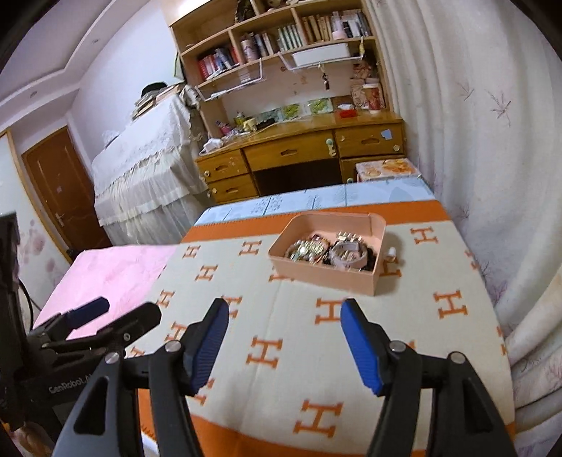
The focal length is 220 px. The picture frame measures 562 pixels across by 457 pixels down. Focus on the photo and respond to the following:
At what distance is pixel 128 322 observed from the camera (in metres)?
0.108

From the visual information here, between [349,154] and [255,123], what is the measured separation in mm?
760

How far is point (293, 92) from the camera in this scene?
136.1 centimetres

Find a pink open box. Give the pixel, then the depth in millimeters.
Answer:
(330, 275), 304 millimeters

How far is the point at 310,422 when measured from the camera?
173 millimetres

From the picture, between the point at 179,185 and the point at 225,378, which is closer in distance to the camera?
the point at 225,378

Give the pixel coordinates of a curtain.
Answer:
(501, 157)

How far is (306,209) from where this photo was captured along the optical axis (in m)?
0.530

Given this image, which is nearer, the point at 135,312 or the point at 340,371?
the point at 135,312

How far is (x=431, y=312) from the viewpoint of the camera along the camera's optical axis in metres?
0.230

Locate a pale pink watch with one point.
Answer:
(347, 257)

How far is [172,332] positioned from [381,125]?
1.097 meters

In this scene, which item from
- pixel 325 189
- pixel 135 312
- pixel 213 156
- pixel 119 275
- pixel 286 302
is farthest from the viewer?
pixel 213 156

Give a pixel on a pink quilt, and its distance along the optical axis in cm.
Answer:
(116, 273), 84.0 cm

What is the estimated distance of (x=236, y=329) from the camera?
0.309 meters

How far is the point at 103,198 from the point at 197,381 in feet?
7.823

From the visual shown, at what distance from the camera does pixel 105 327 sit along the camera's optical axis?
3.64 inches

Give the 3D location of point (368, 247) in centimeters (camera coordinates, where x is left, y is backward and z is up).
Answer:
(-15.3, -36.5, -3.1)

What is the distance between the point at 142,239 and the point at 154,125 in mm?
967

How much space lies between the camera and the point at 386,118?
886mm

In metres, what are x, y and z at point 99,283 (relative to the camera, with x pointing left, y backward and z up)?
(0.937, -0.836, -0.263)
